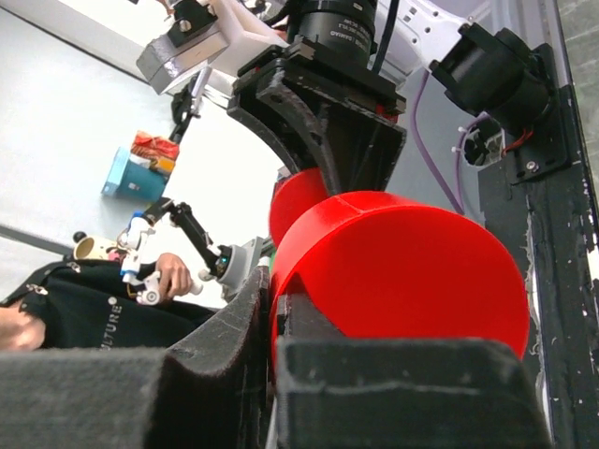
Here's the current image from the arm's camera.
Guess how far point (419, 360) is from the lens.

about 0.033 metres

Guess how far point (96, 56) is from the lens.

about 2.997 metres

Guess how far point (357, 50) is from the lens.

about 0.254 metres

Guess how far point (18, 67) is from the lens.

about 2.683 metres

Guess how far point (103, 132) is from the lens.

about 2.809 metres

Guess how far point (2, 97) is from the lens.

about 2.570 metres

